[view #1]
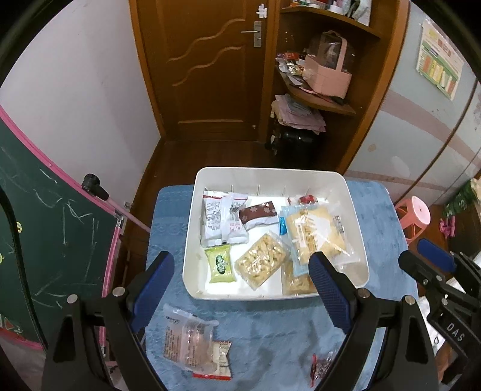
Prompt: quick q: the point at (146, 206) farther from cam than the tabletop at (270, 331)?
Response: Yes

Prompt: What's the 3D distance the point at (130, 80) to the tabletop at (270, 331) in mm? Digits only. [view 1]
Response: 1386

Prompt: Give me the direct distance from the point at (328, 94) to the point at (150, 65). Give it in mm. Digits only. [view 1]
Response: 1164

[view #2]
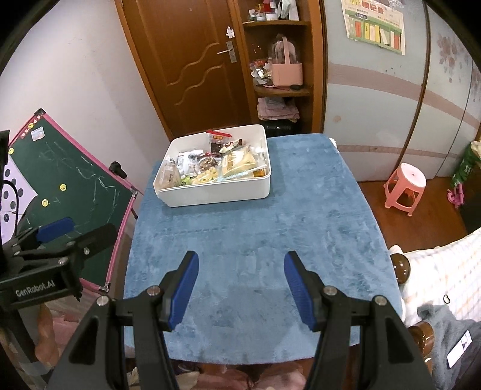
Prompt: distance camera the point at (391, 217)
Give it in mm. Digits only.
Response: 1038

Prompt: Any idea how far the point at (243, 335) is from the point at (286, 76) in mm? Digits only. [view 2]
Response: 1143

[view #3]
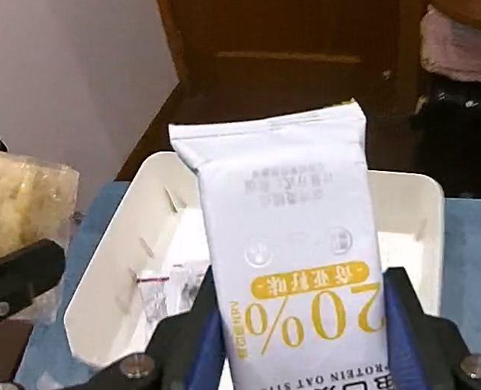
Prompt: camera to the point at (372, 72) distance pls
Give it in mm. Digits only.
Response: 1509

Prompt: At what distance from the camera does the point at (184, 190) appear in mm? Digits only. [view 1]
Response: 437

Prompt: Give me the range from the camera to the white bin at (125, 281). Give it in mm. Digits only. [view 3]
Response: 478

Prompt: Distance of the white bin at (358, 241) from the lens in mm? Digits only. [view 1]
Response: 294

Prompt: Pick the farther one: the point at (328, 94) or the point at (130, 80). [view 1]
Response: point at (130, 80)

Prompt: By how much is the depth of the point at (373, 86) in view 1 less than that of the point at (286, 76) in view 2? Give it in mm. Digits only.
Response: 349

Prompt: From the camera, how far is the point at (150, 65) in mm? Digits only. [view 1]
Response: 923

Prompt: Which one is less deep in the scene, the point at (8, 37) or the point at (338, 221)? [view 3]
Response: point at (338, 221)

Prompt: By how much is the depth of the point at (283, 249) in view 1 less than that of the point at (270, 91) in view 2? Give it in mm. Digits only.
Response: 528

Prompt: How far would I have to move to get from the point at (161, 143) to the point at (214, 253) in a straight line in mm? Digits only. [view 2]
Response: 1521

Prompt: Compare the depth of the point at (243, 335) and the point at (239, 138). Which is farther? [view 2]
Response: point at (239, 138)

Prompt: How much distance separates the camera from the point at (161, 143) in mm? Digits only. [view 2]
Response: 1562

